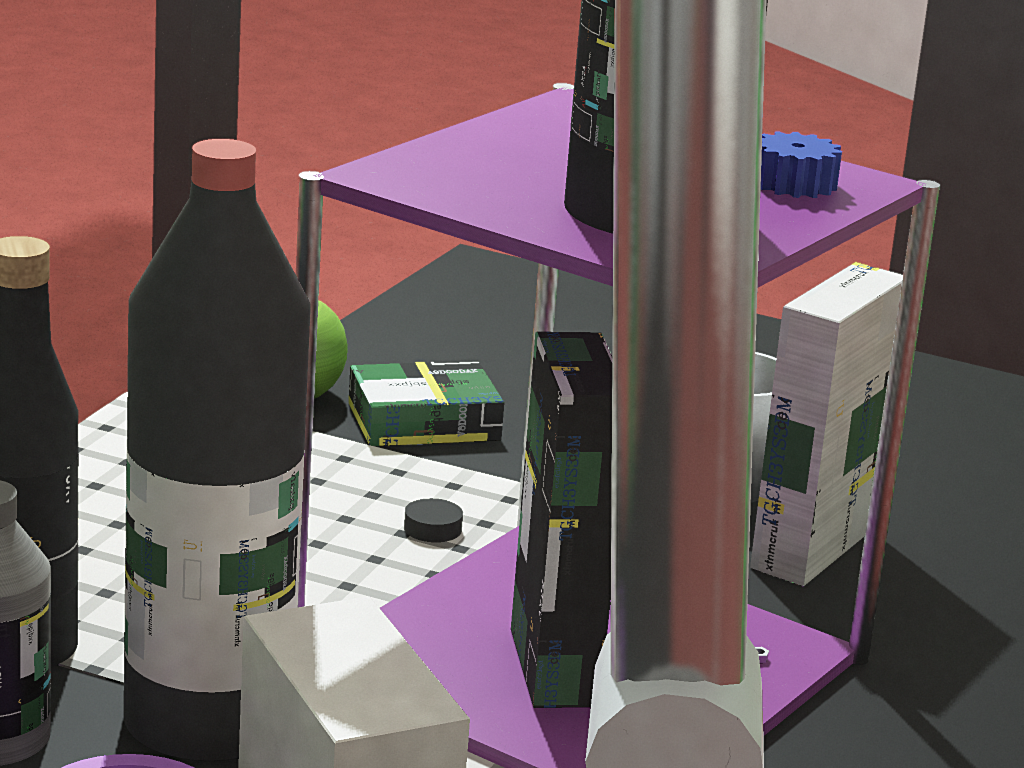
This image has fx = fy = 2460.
Could you estimate how far the cap at pixel (x=433, y=520) is from the camera?
around 4.9 feet

What distance separates the box at pixel (x=425, y=403) from the cap at pixel (x=433, y=520)?
around 0.5 feet

The bottle at pixel (x=210, y=457) — depth?
around 3.9 feet

